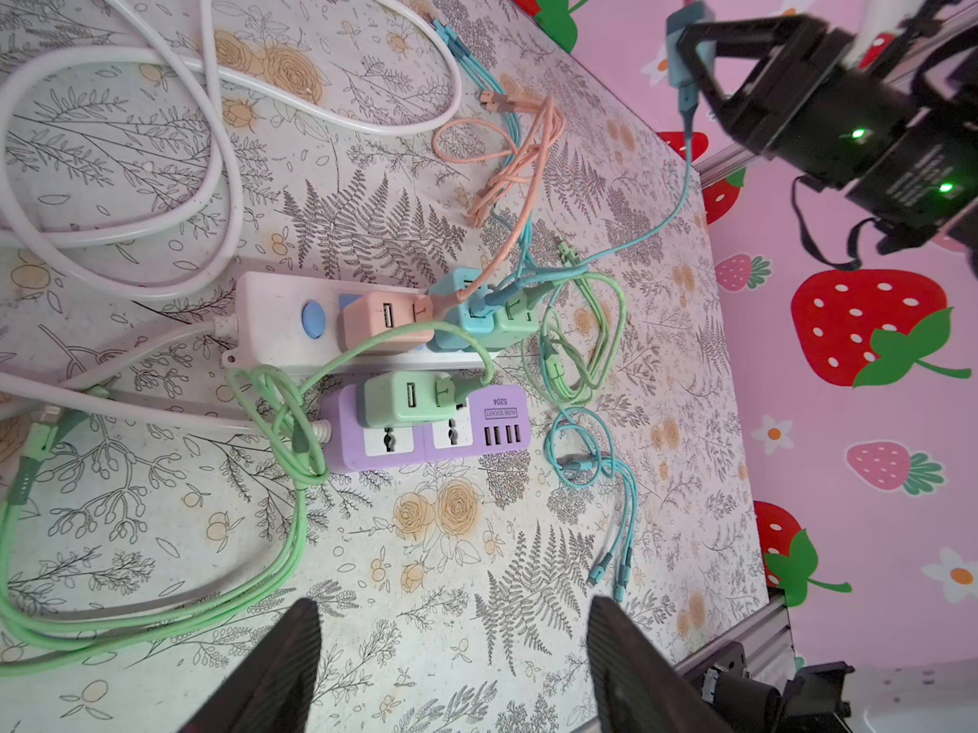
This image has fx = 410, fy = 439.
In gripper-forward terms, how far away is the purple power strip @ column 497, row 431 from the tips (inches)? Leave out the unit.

8.0

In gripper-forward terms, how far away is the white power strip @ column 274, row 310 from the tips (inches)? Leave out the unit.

6.3

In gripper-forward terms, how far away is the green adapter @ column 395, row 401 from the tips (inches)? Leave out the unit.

4.9

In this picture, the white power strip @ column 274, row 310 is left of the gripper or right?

left

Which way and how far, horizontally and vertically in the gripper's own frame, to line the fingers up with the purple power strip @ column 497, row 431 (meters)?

right by 0.034 / down by 0.082

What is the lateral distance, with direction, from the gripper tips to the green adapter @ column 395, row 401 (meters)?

left by 0.029

